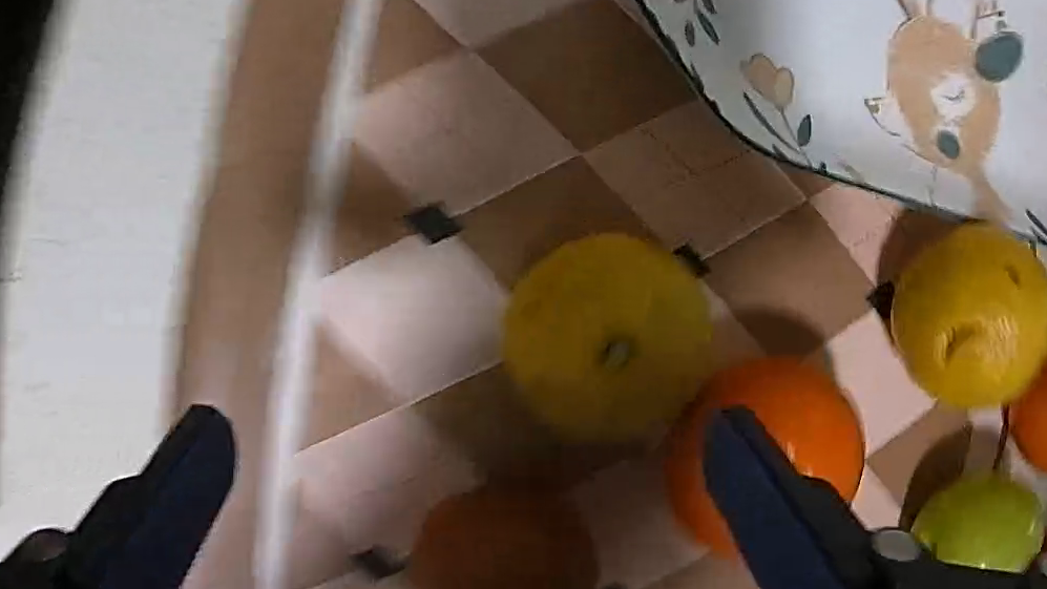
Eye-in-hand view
Query: I'm curious how wide the yellow fruit @ (604,325) is.
Result: 5.5 centimeters
Query: When you look at this photo, can you tell me which of the two, the yellow fruit @ (604,325) or the checkered cloth @ (522,112), is positioned farther away from the camera that took it?
Result: the checkered cloth
